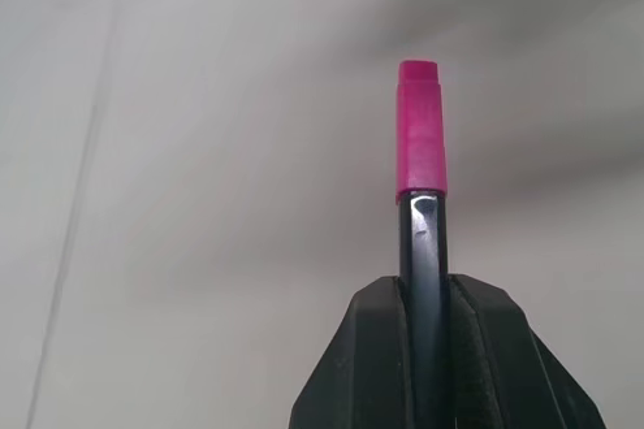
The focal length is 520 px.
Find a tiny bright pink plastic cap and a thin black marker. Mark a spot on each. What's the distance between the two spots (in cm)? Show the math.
Tiny bright pink plastic cap: pixel (418, 129), depth ≈ 10.6 cm
Thin black marker: pixel (423, 230), depth ≈ 9.6 cm
Gap in the image plane ≈ 2.1 cm
Depth gap = 10.6 - 9.6 = 1.0 cm
Straight-line distance = sqrt(gap in the image plane^2 + depth gap^2) = sqrt(2.1^2 + 1.0^2) = 2.3 cm
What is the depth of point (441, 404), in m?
0.080
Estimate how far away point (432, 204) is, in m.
0.099
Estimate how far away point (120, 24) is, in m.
0.283
